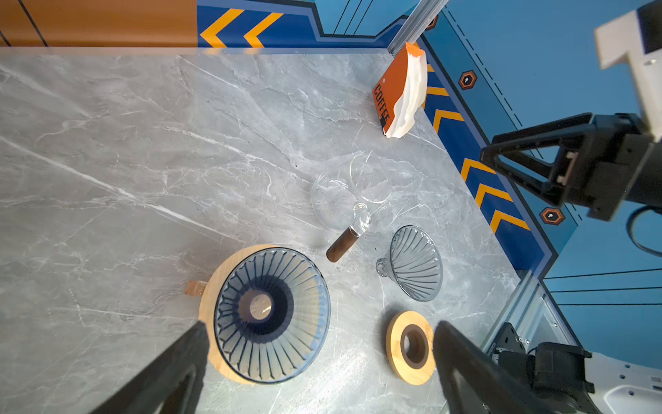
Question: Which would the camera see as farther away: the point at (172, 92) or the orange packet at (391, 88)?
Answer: The orange packet at (391, 88).

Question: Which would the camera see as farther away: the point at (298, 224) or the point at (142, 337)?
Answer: The point at (298, 224).

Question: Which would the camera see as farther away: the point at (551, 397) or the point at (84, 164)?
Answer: The point at (551, 397).

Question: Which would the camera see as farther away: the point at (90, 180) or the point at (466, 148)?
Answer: The point at (466, 148).

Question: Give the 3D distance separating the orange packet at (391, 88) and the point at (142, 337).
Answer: 23.3 inches.

